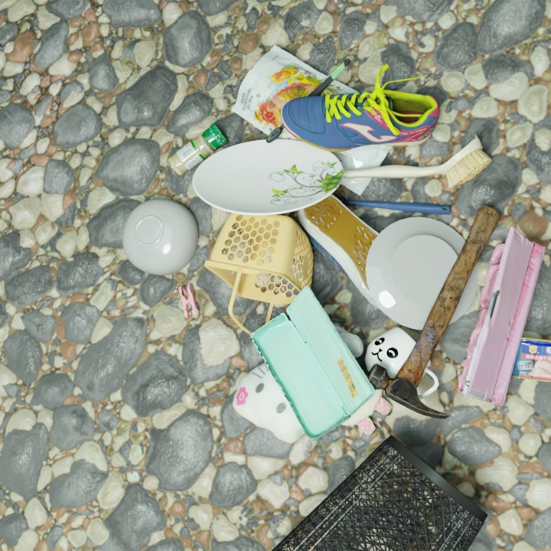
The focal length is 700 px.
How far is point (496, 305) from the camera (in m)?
0.928
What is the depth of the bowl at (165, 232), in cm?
119.8
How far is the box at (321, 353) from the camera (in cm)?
100.9
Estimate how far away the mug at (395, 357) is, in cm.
102.2
